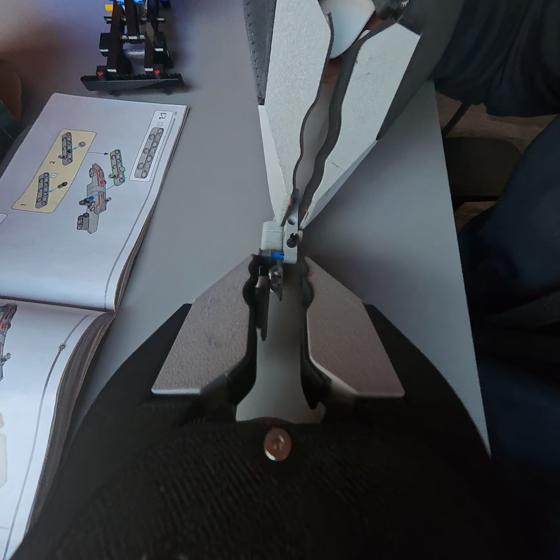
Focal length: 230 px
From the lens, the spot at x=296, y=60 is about 10.4cm away.
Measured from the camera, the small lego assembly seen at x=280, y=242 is 15.3cm away.
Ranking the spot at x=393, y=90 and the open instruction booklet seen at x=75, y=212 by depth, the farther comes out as the open instruction booklet seen at x=75, y=212.
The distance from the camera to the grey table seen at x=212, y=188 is 19.4cm.
